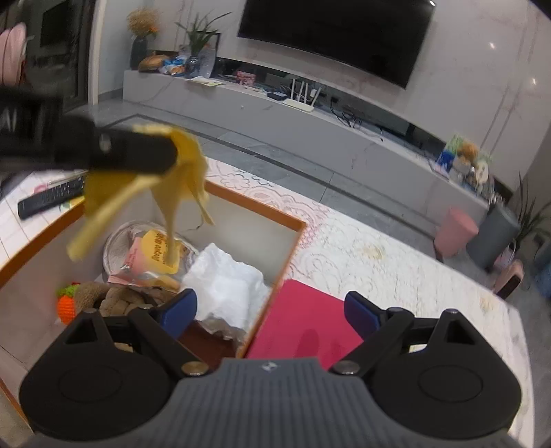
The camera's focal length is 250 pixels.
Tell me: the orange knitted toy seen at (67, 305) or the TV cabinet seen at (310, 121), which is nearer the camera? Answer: The orange knitted toy.
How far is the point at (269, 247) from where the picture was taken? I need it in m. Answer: Around 0.301 m.
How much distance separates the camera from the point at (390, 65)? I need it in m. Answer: Around 1.179 m.
